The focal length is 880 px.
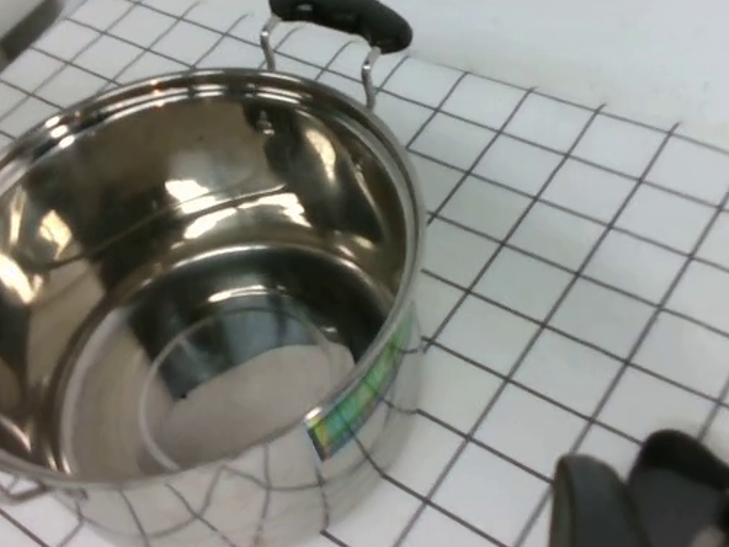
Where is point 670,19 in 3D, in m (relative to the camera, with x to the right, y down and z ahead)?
(0.175, -0.146, 0.511)

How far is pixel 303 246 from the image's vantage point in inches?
20.19

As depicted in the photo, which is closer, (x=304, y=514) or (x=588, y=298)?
(x=304, y=514)

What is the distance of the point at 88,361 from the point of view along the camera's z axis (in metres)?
0.491

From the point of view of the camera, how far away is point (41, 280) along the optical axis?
45.3 centimetres

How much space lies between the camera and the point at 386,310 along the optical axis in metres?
0.484

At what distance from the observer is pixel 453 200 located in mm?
564

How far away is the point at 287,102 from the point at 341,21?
1.94 inches

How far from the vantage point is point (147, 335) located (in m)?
0.506

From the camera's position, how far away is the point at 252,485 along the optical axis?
1.165 feet

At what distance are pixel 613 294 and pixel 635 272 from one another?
0.020 m

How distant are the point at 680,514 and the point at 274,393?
21.7 centimetres

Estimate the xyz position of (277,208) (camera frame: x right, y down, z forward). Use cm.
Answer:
(-5.0, -3.7, 50.4)

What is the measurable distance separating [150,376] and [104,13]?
32.7 cm

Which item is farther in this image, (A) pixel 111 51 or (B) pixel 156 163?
(A) pixel 111 51

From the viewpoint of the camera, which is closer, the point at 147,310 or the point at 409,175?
the point at 409,175

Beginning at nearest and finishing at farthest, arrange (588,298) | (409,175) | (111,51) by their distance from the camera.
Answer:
(409,175)
(588,298)
(111,51)

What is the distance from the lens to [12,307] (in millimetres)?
439

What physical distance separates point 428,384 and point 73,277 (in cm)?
19.9

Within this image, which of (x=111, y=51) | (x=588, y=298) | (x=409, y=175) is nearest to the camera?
(x=409, y=175)

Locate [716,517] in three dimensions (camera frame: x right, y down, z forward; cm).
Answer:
(16.5, 11.4, 41.6)

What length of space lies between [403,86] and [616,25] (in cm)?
15.7

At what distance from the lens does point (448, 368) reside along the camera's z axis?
19.22 inches
